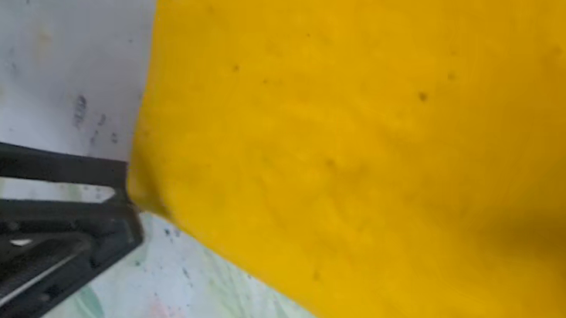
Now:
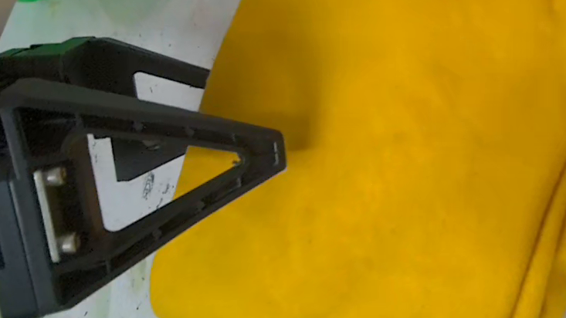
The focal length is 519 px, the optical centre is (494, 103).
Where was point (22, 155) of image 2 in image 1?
moved
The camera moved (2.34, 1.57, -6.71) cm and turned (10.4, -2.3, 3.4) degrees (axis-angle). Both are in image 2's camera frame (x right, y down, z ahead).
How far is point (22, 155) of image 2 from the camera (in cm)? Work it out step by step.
In image 1: it moved, so can't triangulate
Estimated depth ~ 14.7 cm
